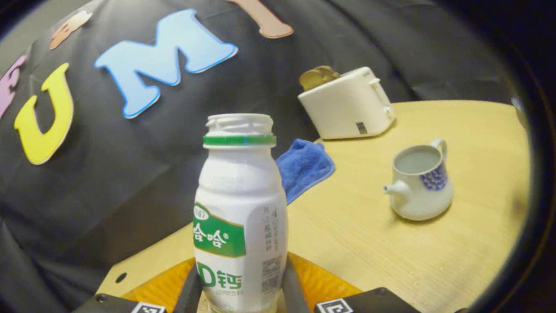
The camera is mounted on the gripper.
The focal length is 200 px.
Prompt: I'd like the distance from the camera to the white toaster seen at [348, 105]. Round it. Reply in plain English.
Response: 45 centimeters, roughly.

Prompt: camera to the spot at pixel [164, 119] distance pls
Round it. Reply in plain English.
Response: The depth is 42 centimeters.

Prompt: please estimate depth for the spot at pixel [201, 202]
Round it. Reply in plain English.
Response: 9 centimeters from the camera.

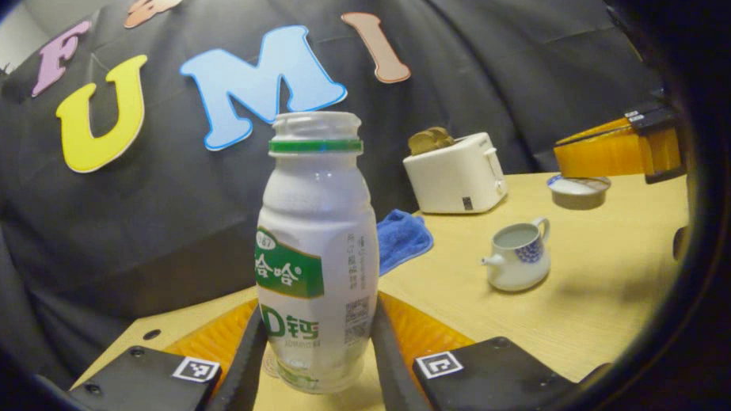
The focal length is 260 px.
Prompt: I'd like the distance from the camera to the spot at pixel [340, 51]. Round it. Reply in plain English.
Response: 60 centimeters, roughly.

Prompt: camera to the bottle seen at [316, 253] distance pls
Round it. Reply in plain English.
Response: The depth is 9 centimeters.

Prompt: please estimate depth for the spot at pixel [430, 360]
Round it. Reply in plain English.
Response: 7 centimeters from the camera.

